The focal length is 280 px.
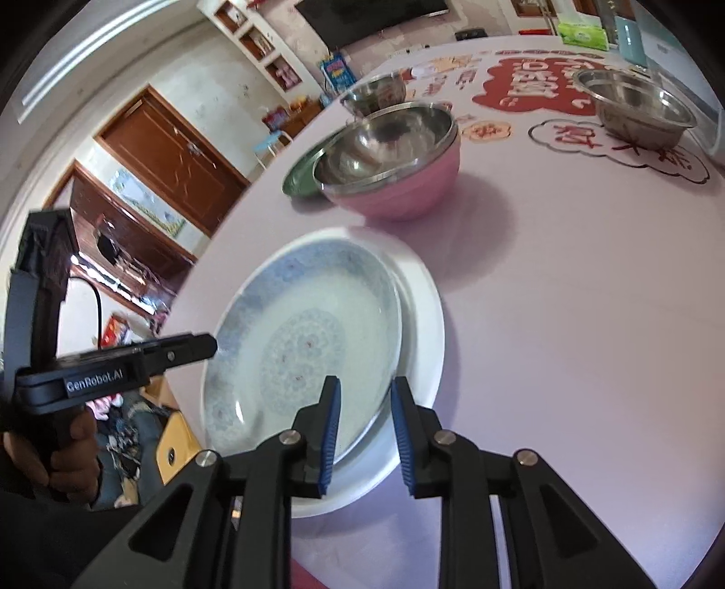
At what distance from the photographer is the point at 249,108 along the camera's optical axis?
9.070 ft

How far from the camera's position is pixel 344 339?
0.18 m

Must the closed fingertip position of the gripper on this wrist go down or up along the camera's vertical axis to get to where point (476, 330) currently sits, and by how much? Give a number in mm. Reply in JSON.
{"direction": "up", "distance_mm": 26}

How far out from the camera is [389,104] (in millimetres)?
325

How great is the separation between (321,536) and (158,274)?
4.25 metres

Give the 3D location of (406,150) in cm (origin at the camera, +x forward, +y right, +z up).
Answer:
(19.9, 3.5, 13.4)

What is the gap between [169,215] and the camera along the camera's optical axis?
2444 mm

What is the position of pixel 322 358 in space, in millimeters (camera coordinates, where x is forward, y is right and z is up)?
(183, -28, -31)

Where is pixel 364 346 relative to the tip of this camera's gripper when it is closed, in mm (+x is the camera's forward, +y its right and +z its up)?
(37, 0, 16)

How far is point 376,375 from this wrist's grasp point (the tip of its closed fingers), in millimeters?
23

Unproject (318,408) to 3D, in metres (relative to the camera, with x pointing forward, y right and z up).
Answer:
(0.094, -0.016, -0.035)

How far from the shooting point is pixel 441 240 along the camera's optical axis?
19.1cm

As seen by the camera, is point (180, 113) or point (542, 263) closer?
point (542, 263)

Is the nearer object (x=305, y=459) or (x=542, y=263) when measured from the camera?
(x=305, y=459)

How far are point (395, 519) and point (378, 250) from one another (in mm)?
167

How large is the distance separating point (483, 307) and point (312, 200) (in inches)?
10.04

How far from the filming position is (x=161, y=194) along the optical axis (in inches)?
90.87

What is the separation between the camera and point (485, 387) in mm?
131

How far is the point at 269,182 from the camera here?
0.46 meters

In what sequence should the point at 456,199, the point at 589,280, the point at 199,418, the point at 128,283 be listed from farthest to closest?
the point at 128,283
the point at 199,418
the point at 456,199
the point at 589,280

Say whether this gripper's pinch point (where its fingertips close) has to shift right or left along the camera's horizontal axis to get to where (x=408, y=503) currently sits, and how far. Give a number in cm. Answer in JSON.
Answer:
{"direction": "right", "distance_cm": 2.2}

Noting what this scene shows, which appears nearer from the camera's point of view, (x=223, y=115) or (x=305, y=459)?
(x=305, y=459)

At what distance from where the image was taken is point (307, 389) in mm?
176

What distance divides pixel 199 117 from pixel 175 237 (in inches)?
61.55

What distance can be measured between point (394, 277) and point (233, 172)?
3.68 meters

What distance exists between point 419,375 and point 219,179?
12.470 ft

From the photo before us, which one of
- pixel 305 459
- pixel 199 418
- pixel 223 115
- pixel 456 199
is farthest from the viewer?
pixel 223 115
